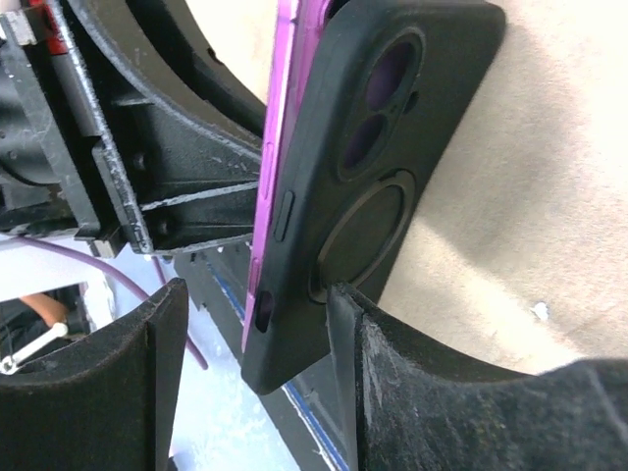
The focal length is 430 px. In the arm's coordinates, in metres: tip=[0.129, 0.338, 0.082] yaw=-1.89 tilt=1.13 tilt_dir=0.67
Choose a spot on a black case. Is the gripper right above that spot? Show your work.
Black case: pixel (347, 195)
Spot straight below the gripper: (371, 255)
Gap right in the image ~ 0.020 m (measured parallel to the ground, though from here the point appears left of the landing spot)
Gap up in the image ~ 0.035 m
Image right, in the arm's axes = (cos(yaw), sin(yaw)) = (cos(-1.89), sin(-1.89)) = (-0.314, -0.949)
Image up, in the arm's axes = (-sin(yaw), cos(yaw)) = (0.949, -0.314)
Move = gap right * image right + gap up * image up = 0.020 * (-0.314, -0.949) + 0.035 * (0.949, -0.314) = (0.027, -0.030) m
Target = tip + move = (0.129, 0.338) + (0.027, -0.030) = (0.156, 0.308) m
Distance to move = sqrt(0.027**2 + (-0.030)**2) = 0.040 m
Lined up (within 0.02 m)? 0.040 >= 0.02, so no
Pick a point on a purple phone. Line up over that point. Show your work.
Purple phone: pixel (310, 19)
Spot straight below the gripper: (371, 255)
Gap right in the image ~ 0.024 m (measured parallel to the ground, though from here the point appears left of the landing spot)
Gap up in the image ~ 0.082 m
Image right, in the arm's axes = (cos(yaw), sin(yaw)) = (cos(-1.89), sin(-1.89)) = (-0.314, -0.949)
Image up, in the arm's axes = (-sin(yaw), cos(yaw)) = (0.949, -0.314)
Move = gap right * image right + gap up * image up = 0.024 * (-0.314, -0.949) + 0.082 * (0.949, -0.314) = (0.070, -0.049) m
Target = tip + move = (0.129, 0.338) + (0.070, -0.049) = (0.199, 0.289) m
Distance to move = sqrt(0.070**2 + (-0.049)**2) = 0.085 m
Lined up to begin with (within 0.02 m)? 0.085 >= 0.02, so no
